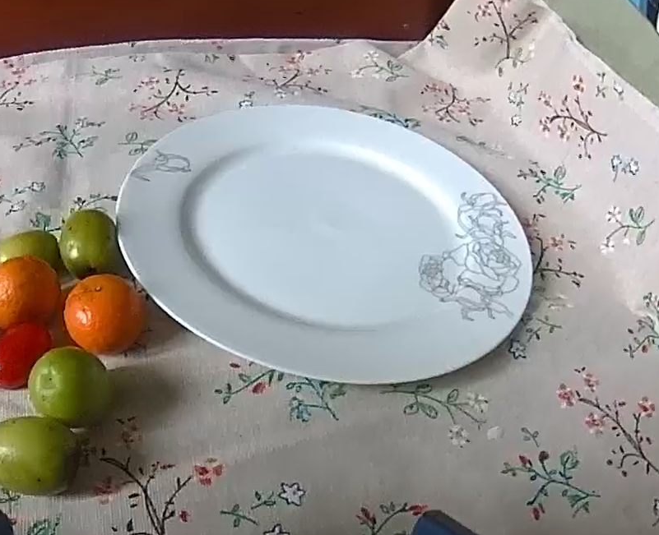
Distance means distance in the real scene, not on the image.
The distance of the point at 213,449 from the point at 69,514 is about 57 mm.
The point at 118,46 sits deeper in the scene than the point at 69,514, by 230 mm.
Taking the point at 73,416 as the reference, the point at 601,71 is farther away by 142 mm.
